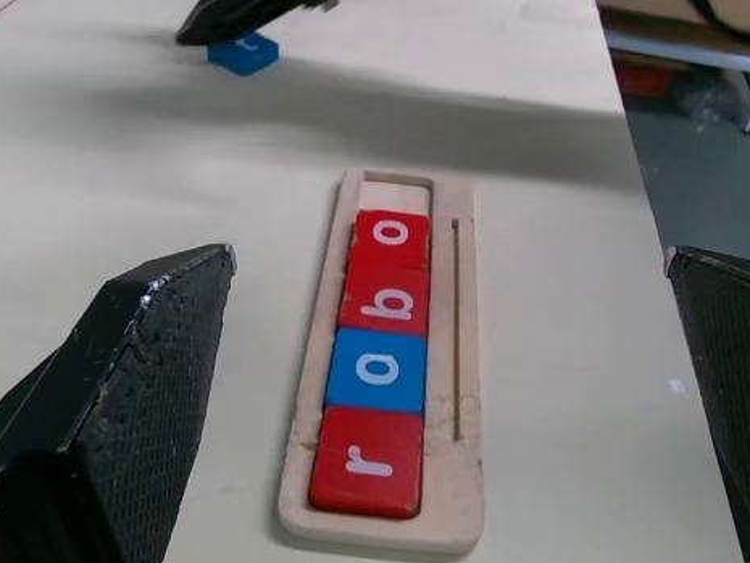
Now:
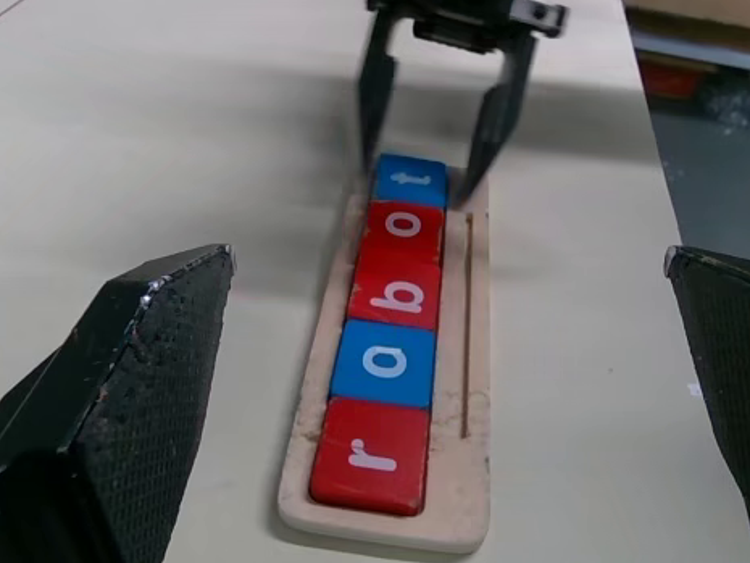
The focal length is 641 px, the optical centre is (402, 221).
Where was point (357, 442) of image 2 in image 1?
[353, 449]
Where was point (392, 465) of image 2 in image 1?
[388, 470]
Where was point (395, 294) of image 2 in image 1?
[385, 301]
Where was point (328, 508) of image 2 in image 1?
[327, 515]
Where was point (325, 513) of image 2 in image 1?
[324, 520]
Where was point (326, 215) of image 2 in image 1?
[315, 224]
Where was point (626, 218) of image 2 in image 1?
[607, 221]
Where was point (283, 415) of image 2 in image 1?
[279, 424]
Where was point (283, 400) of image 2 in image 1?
[278, 409]
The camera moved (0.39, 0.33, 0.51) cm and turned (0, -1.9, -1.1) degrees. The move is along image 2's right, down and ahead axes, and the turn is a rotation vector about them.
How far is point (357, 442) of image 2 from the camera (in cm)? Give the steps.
Match in image 1: (353, 449)
Lens distortion: small
Without the rotation = (353, 449) rotated by (0, 1.9, 1.1) degrees = (370, 448)
Shift in x = 370 - 357 = 13 px
Pixels from centre = 370 - 402 = -32 px
Depth = (focal length · move right - pixels from centre · move ahead) / shift = (641 · 0.39 - (-32) · 0.51) / 13 = (249.99 - (-16.32)) / 13 = 266.31 / 13 = 20.5 cm
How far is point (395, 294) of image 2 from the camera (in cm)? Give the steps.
Match in image 1: (385, 301)
Lens distortion: small
Without the rotation = (385, 301) rotated by (0, 1.9, 1.1) degrees = (405, 301)
Shift in x = 405 - 395 = 10 px
Pixels from centre = 405 - 402 = 3 px
Depth = (focal length · move right - pixels from centre · move ahead) / shift = (641 · 0.39 - 3 · 0.51) / 10 = (249.99 - 1.53) / 10 = 248.46 / 10 = 24.8 cm
